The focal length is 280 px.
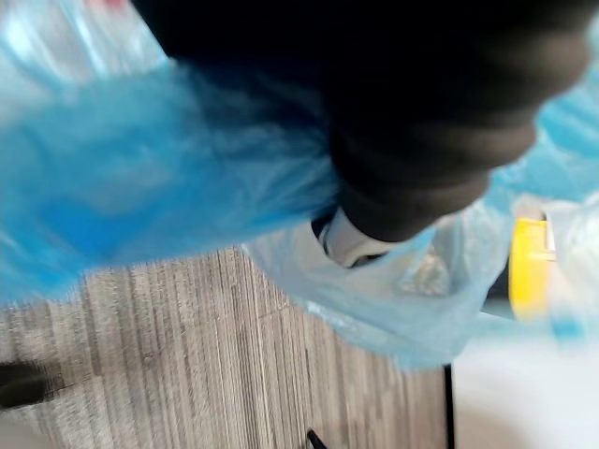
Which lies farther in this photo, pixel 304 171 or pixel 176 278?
pixel 176 278

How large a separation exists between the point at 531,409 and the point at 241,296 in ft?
4.301

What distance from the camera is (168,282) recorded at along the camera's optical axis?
590 mm

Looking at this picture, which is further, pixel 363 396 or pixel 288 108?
pixel 363 396

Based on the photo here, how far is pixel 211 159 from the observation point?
8.2 centimetres

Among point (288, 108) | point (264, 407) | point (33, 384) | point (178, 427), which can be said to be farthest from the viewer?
point (264, 407)

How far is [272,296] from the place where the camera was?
786 millimetres

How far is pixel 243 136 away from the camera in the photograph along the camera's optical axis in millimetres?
77

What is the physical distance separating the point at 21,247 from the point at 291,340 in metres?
0.821

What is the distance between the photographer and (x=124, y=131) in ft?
0.241

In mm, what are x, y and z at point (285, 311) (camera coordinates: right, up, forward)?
(-69, -233, 821)

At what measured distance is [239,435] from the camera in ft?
2.381

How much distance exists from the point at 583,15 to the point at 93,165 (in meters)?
0.104

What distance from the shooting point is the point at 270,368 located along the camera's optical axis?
0.789 meters

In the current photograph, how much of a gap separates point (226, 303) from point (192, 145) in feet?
2.174

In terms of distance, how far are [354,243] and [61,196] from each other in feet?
0.288

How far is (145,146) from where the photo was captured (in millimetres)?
78

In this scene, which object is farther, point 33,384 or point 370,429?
point 370,429

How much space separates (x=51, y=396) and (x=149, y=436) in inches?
8.22

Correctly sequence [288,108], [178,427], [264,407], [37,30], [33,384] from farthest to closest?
1. [264,407]
2. [178,427]
3. [33,384]
4. [37,30]
5. [288,108]

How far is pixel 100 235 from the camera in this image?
0.092 m

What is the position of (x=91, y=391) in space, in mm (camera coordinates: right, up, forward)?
(-390, -284, 498)

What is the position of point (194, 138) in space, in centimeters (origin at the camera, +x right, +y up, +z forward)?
(-3.2, 2.5, 7.7)
